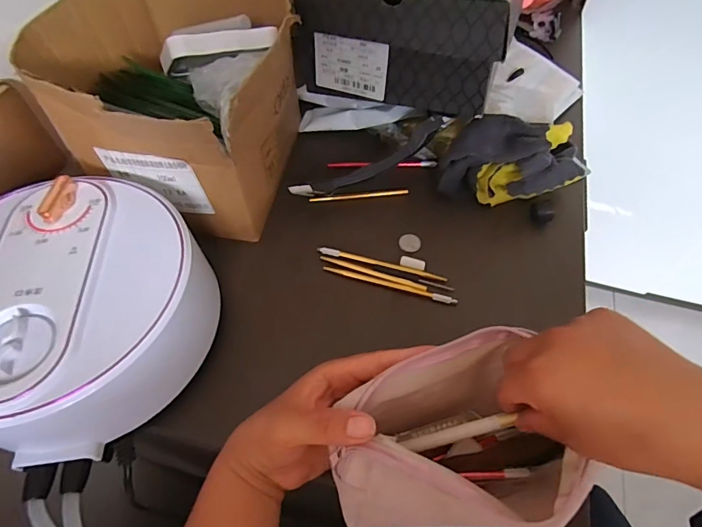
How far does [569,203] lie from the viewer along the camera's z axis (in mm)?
448

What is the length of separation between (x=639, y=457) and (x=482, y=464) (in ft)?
0.412

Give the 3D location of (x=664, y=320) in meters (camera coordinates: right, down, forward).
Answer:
(0.940, 0.170, 1.231)

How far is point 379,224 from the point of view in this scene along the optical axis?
17.90 inches

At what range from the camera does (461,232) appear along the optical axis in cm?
45.3

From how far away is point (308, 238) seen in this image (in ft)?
1.460

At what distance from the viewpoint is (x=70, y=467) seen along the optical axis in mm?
316

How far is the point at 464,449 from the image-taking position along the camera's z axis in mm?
307

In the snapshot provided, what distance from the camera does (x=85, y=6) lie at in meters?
0.420

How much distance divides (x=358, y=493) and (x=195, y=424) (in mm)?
167

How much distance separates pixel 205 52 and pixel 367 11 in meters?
0.157

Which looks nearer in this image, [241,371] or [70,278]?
[70,278]

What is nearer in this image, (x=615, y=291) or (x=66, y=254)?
(x=66, y=254)

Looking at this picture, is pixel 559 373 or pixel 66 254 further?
pixel 66 254

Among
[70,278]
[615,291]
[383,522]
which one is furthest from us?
[615,291]

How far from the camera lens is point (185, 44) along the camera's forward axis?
13.90 inches

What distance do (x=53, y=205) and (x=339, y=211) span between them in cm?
24.6

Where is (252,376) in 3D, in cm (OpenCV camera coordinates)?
(-8.6, 10.2, 39.7)

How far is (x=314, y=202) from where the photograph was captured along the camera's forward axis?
1.559ft

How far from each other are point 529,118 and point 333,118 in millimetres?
234

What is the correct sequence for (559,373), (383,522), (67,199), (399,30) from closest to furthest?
(559,373) → (383,522) → (67,199) → (399,30)

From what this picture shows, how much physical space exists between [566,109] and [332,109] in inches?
12.04

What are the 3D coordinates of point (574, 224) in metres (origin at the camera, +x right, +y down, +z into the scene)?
(0.241, -0.041, 0.448)
